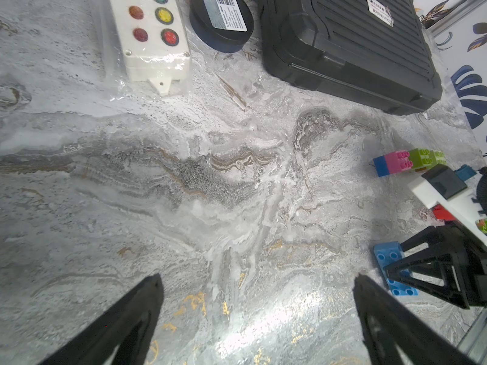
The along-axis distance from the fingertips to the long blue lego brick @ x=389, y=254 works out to 0.14 m.
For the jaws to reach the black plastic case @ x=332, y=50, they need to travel 0.09 m to the right, 0.10 m up and 0.22 m forward.
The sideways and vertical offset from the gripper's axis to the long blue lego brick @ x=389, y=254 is 0.18 m to the right and 0.14 m down.
